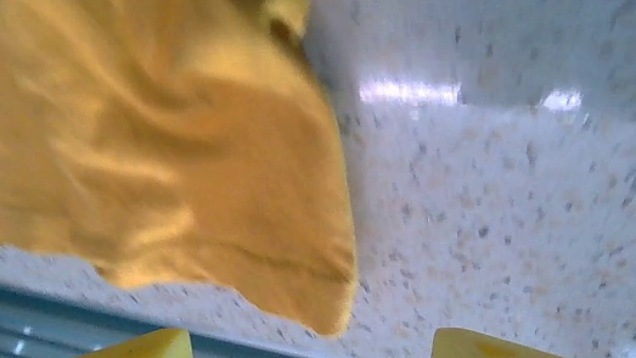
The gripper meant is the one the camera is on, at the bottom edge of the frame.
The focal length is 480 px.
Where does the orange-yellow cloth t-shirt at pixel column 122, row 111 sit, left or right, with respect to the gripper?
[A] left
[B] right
A
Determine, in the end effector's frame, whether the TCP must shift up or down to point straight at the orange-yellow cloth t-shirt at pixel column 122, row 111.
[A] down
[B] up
B
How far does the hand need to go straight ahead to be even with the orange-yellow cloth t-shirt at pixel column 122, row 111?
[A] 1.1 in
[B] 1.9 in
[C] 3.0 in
C
